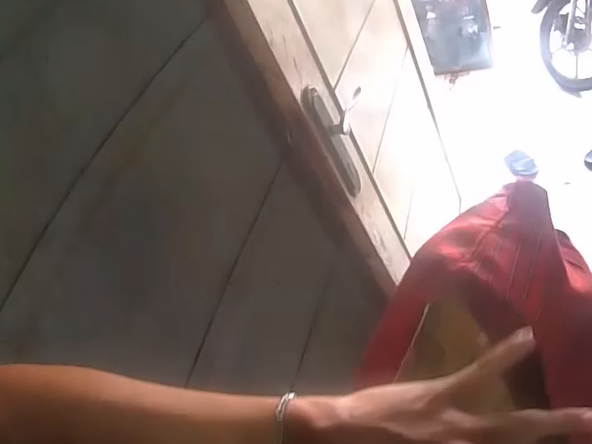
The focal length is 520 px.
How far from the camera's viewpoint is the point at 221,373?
37.60 inches

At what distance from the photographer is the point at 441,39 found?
122.54 inches

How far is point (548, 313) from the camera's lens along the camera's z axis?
0.913 ft

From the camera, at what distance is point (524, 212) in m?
0.309

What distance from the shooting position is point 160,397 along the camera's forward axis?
0.272 meters

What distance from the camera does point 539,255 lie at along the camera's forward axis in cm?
29.0

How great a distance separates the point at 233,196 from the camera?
976mm

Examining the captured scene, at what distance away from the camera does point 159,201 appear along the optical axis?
844 mm

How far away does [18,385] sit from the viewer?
280mm

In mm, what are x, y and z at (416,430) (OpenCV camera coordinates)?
(58, 110, 249)
